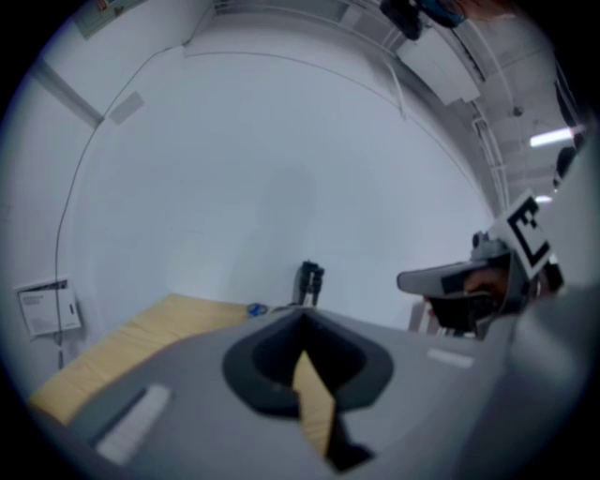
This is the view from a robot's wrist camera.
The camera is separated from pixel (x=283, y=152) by 52 cm.
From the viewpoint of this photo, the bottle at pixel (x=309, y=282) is 46 cm away.
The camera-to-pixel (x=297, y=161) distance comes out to 54 cm.
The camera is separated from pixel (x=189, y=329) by 27 cm.
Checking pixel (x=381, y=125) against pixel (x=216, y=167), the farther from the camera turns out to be pixel (x=381, y=125).
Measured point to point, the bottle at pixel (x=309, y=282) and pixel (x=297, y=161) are 47 cm apart.
